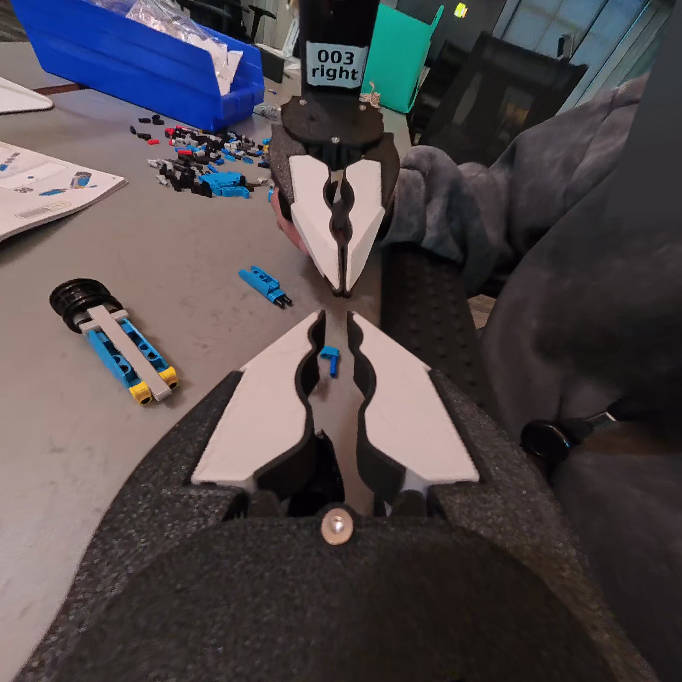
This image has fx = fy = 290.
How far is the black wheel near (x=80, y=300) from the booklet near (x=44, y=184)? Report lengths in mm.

199 mm

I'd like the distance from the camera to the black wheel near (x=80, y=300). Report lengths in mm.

172 mm

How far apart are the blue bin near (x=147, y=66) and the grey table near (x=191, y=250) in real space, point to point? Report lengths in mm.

373 mm

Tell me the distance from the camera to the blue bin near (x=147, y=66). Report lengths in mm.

417 mm

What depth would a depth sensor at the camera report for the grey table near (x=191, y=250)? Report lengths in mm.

272 mm

